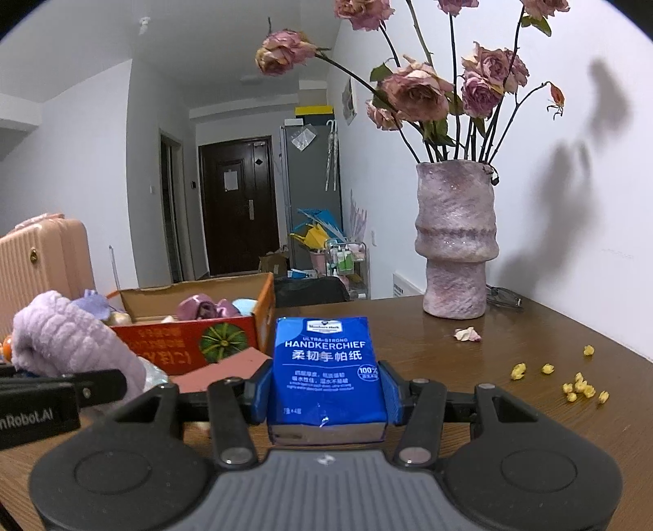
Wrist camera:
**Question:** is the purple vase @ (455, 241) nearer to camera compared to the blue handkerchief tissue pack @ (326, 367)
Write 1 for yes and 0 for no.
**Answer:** 0

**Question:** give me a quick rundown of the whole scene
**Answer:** Indoor room with white walls, seen across a brown wooden tabletop with a vase of dusty pink flowers, a blue pack with Chinese text, and an open cardboard box of odds and ends. Some small yellow bits are scattered on the right side of the table. A dark door and a grey cabinet are in the background, and black gripper parts fill the bottom of the frame.

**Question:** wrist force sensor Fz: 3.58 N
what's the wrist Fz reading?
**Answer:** 3.58 N

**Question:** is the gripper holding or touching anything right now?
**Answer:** It looks to have a blue and white plastic pack between its jaws, though I can't tell if it's gripped firmly.

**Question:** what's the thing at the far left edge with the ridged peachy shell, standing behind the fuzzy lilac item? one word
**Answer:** Suitcase

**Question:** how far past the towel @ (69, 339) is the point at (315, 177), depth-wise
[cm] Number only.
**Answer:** 269.9

